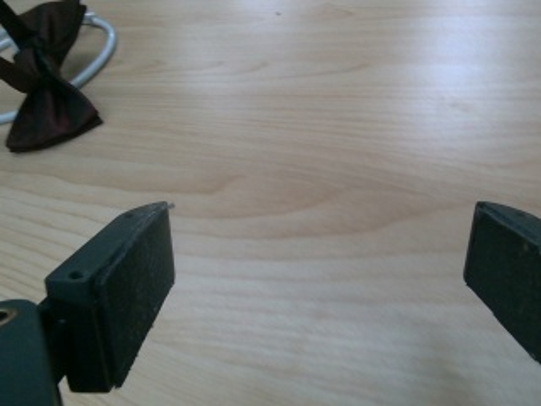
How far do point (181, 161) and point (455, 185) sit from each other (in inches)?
5.43

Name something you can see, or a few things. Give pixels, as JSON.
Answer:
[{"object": "bow tie", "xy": [46, 93]}]

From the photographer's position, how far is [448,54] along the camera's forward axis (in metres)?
0.210

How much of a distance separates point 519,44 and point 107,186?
24.6cm

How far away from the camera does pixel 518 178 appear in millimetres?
153

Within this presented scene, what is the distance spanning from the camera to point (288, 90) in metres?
0.221

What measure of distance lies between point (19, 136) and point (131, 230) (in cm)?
20.5

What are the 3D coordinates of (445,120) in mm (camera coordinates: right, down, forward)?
(89, -41, 181)

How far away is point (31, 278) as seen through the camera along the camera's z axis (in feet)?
0.580

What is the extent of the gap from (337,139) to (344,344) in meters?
0.102

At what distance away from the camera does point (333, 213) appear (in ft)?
0.534

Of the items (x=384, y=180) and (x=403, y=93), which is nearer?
(x=384, y=180)

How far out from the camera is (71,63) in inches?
11.47

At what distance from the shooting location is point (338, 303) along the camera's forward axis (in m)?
0.139

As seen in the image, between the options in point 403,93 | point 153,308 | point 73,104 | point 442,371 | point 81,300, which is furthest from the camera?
point 73,104

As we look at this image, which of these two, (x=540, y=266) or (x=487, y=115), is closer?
(x=540, y=266)

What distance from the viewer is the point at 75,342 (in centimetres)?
6.7

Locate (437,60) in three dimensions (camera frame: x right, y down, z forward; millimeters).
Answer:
(98, -84, 210)
